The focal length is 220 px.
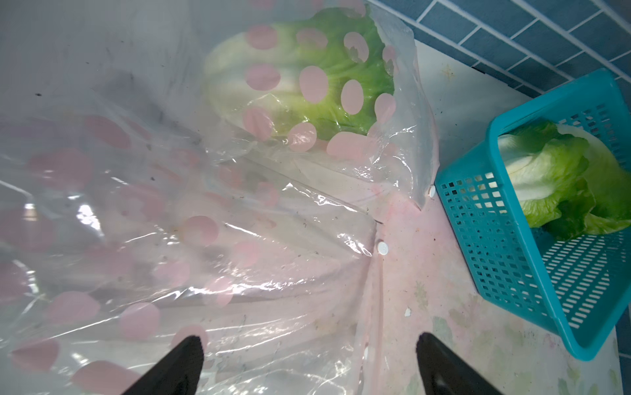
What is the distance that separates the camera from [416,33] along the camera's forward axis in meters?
0.36

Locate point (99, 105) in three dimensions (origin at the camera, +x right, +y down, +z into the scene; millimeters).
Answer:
(-195, -93, 206)

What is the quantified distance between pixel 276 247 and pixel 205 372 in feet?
0.41

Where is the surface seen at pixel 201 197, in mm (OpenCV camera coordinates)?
(-108, -13, 223)

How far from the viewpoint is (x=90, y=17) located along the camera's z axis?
0.21 metres

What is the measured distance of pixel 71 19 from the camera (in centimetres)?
20.7

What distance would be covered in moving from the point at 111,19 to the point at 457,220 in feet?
1.50

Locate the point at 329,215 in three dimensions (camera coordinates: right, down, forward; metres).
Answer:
(0.025, 0.004, 0.265)

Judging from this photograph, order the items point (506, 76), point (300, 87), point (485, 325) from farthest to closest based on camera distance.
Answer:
point (506, 76) > point (485, 325) > point (300, 87)

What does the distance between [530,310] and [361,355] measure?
0.21 meters

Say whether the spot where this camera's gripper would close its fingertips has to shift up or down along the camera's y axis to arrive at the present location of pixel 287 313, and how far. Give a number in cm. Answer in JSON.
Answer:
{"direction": "down", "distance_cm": 5.1}

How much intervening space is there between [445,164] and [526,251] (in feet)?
0.52

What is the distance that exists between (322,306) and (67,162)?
0.27m

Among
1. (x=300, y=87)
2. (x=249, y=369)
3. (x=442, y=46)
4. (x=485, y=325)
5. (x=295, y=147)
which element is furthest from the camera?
(x=442, y=46)

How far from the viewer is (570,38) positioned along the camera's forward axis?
348mm

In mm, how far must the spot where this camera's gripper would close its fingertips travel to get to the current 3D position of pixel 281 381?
175

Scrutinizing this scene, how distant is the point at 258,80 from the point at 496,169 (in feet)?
0.78

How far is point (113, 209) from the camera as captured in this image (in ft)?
0.66

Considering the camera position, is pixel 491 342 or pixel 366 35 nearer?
pixel 366 35

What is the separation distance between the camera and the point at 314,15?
187mm

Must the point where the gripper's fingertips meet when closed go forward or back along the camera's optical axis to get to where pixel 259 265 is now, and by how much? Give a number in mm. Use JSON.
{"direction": "forward", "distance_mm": 137}

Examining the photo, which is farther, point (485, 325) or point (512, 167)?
point (485, 325)

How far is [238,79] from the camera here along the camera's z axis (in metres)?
0.17

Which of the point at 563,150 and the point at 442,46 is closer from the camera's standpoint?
the point at 563,150

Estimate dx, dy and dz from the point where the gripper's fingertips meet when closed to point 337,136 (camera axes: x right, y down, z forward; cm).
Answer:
(2.5, -11.2, 10.0)

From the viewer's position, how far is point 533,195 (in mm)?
276

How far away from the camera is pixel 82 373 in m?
0.18
